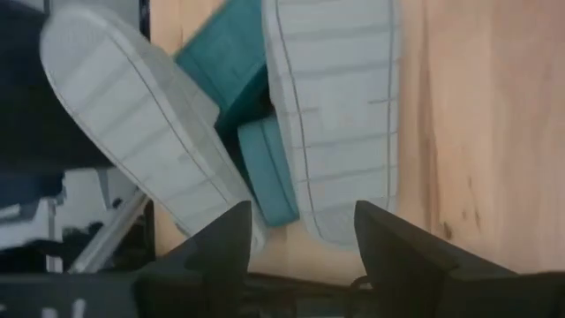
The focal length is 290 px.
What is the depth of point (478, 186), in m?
0.229
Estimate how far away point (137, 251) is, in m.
0.379
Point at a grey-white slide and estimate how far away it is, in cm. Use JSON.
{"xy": [332, 38], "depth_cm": 19.1}
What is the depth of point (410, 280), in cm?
7.0
